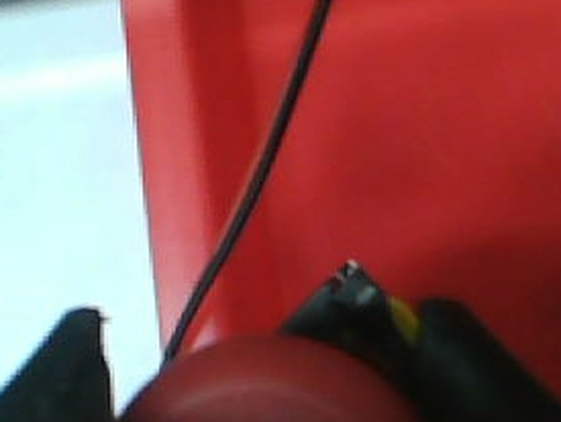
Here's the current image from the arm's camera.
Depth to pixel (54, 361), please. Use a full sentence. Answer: From the viewpoint of this photo, pixel (54, 361) is 0.099m away.
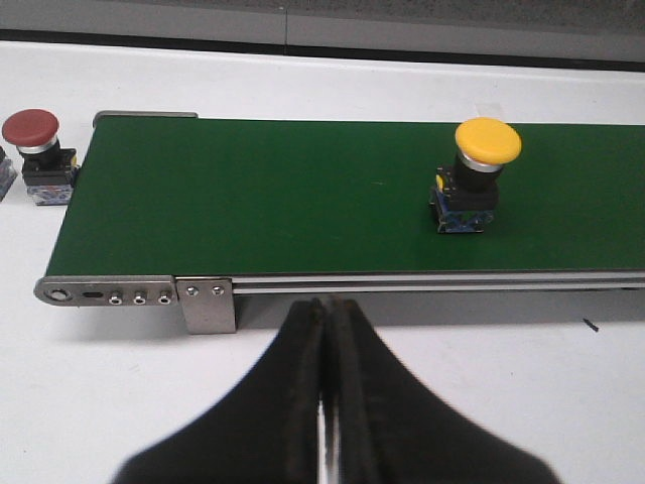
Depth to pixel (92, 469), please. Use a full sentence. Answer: From the viewpoint of this photo, pixel (92, 469) is 0.294m away.
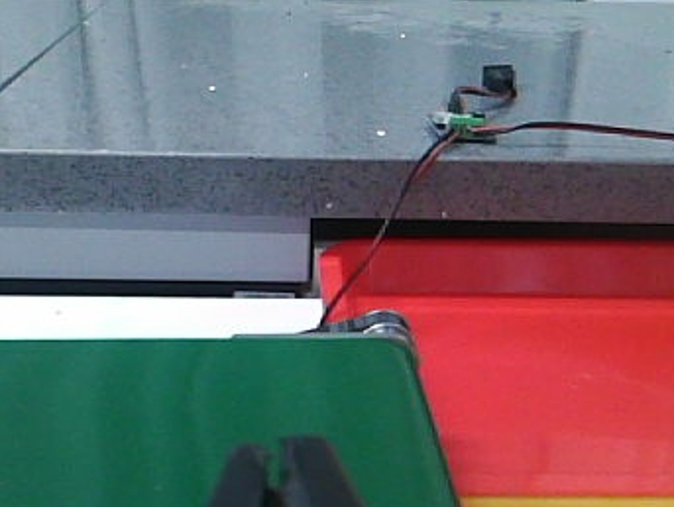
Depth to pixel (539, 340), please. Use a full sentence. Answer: From the viewpoint of this photo, pixel (539, 340) is 0.558m away.
